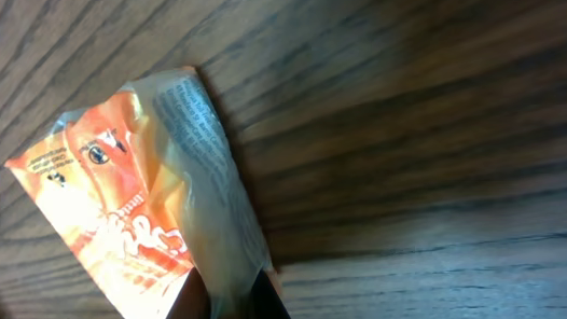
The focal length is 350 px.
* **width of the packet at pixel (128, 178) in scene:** 5.4 centimeters
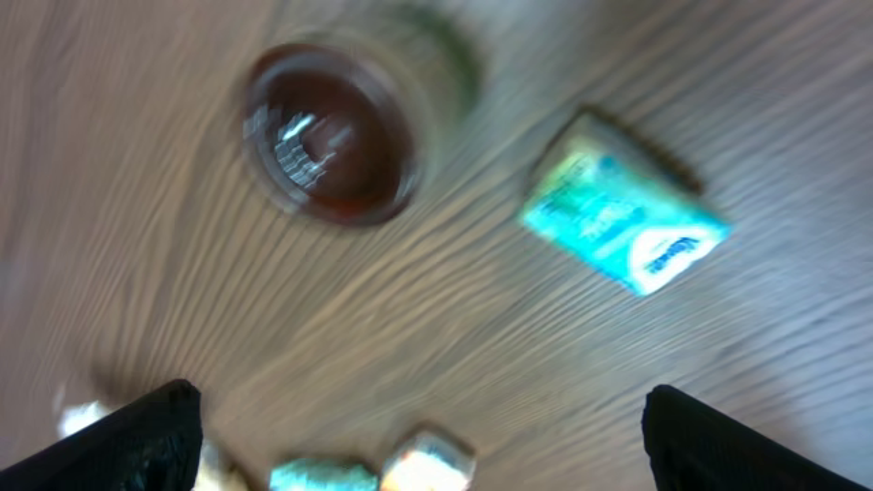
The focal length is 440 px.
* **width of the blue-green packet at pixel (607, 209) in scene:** 4.9 centimeters
